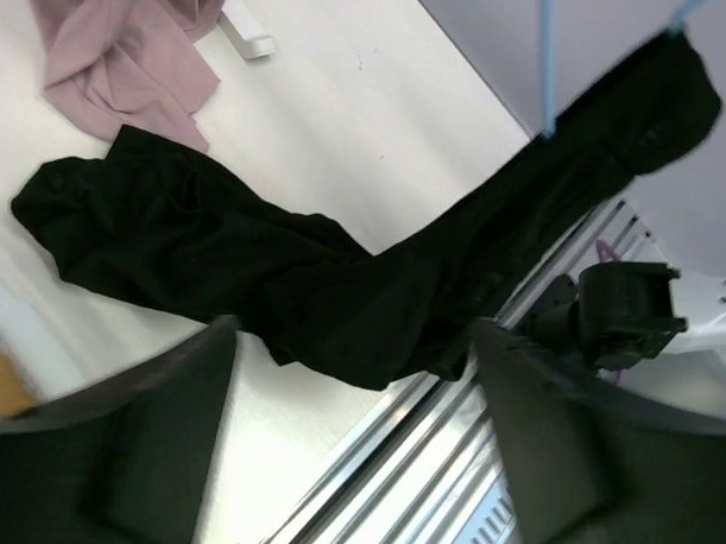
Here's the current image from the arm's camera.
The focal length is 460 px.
**Find the distance between the spot at 257,242 and the camera. Roughly is fine.**
359 millimetres.

**Find out if the spot at 141,410 is farther than 70 millimetres from the camera
Yes or no?**
Yes.

**How far into the scene is the spot at 693,314, counting from the camera? Roughly is fine.**
366 millimetres.

**Quick one: depth of the spot at 61,359? Roughly is fine.**
231 millimetres.

**Depth order question: does the spot at 496,526 come after the spot at 360,369 going away from the camera? Yes or no?**
Yes.

**Checking: how far is the spot at 496,526 from the spot at 504,151? Roughly is fine.**
439 millimetres.

**Report the depth value at the spot at 504,151. Roughly is fine.**
607 millimetres.

**The spot at 360,369 is how far from the spot at 141,410? Roughly is fine.**
213 millimetres.

